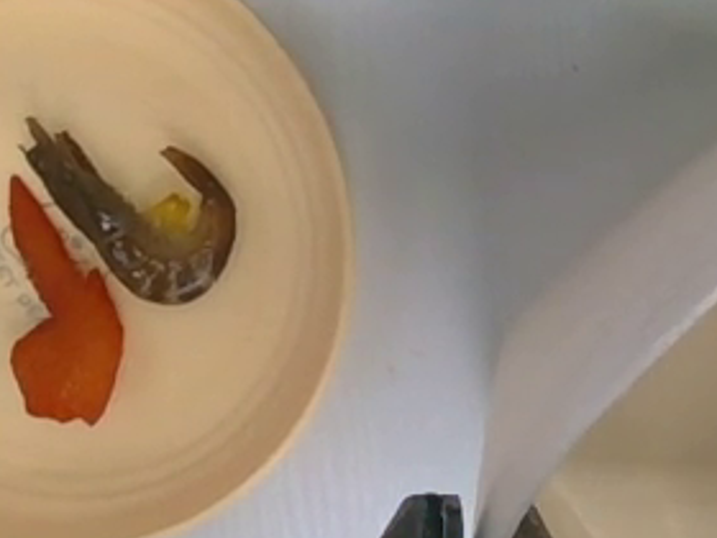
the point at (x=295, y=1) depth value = 0.371 metres.
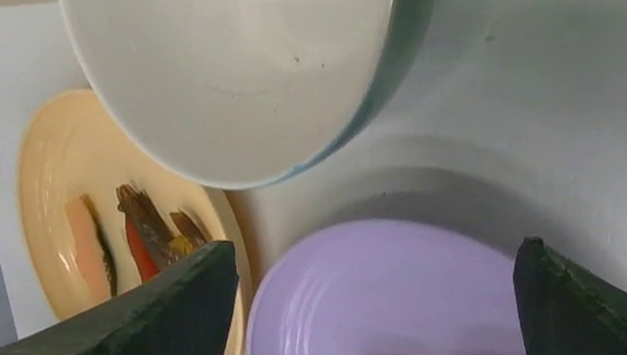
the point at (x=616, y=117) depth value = 0.195 metres.
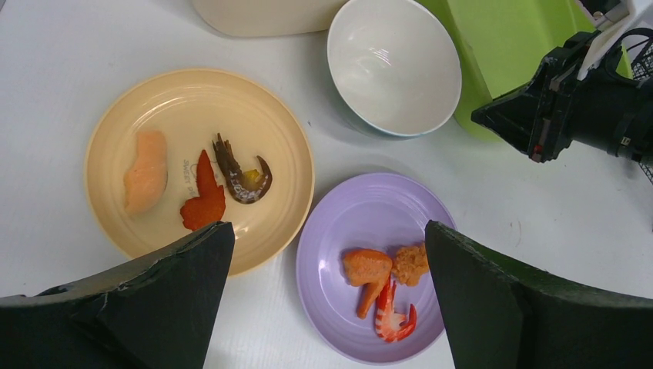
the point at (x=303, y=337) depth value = 0.340 metres.
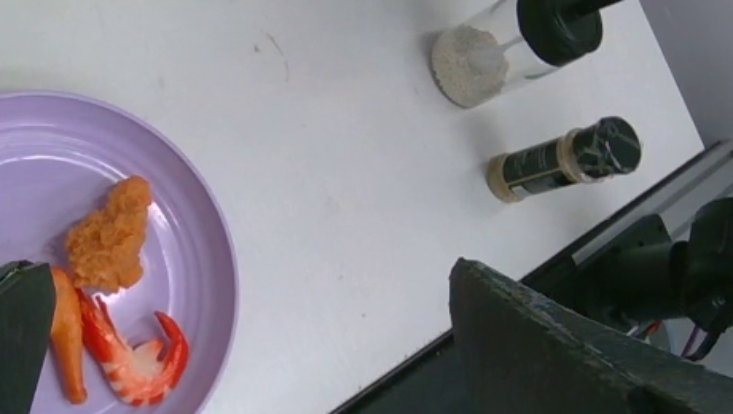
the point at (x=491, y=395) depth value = 0.129 metres.
